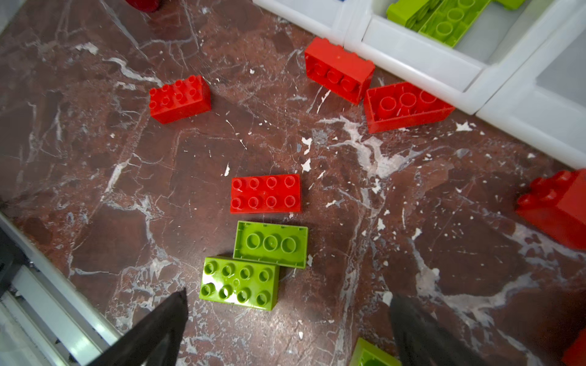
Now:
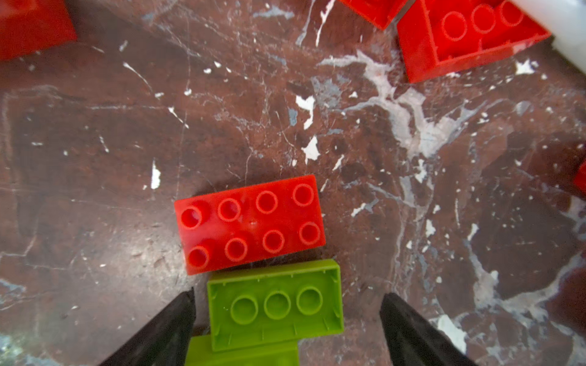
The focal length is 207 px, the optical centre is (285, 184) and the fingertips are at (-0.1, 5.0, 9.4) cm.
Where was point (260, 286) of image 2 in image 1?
[263, 229]
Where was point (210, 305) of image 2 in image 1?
[237, 232]
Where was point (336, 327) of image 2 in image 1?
[300, 265]
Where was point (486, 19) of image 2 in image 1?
[410, 99]
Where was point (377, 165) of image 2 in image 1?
[345, 179]
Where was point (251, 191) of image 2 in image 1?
[265, 177]
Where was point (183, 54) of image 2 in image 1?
[251, 116]
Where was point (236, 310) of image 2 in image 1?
[249, 239]
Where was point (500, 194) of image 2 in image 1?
[442, 211]
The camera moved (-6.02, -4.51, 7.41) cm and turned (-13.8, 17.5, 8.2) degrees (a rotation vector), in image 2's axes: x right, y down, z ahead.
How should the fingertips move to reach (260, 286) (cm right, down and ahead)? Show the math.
In image 1: (263, 229)
Lens distortion: small
With the camera's turn undone = (263, 229) rotated by (13.8, -17.5, -8.2) degrees = (200, 187)
Disparity in y = 187 - 286 = -99 px
Pixels from centre = 187 - 184 = 3 px
Depth = (focal length × move down - pixels from centre × move ahead) / disparity = (207 × (-4.51) - 3 × 7.41) / (-99) = (-933.57 - 22.23) / (-99) = -955.8 / (-99) = 9.7 cm
Right of the camera ≈ -1.2 cm
Down from the camera ≈ 4.5 cm
Offset = (right, down, depth) - fingertips = (-1.2, 4.5, 9.7) - (-0.1, 5.0, 9.4) = (-1.1, -0.5, 0.3) cm
Between the fingers? yes
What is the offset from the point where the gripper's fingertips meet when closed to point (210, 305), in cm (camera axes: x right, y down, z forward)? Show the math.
In image 1: (237, 232)
Lens distortion: small
With the camera's turn undone = (237, 232) rotated by (13.8, -17.5, -8.2) degrees = (170, 195)
Disparity in y = 195 - 305 = -110 px
Pixels from centre = 195 - 184 = 11 px
Depth = (focal length × move down - pixels from centre × move ahead) / disparity = (207 × (-4.51) - 11 × 7.41) / (-110) = (-933.57 - 81.51) / (-110) = -1015.08 / (-110) = 9.2 cm
Right of the camera ≈ -3.4 cm
Down from the camera ≈ 5.1 cm
Offset = (right, down, depth) - fingertips = (-3.4, 5.1, 9.2) - (-0.1, 5.0, 9.4) = (-3.3, 0.1, -0.2) cm
Between the fingers? maybe
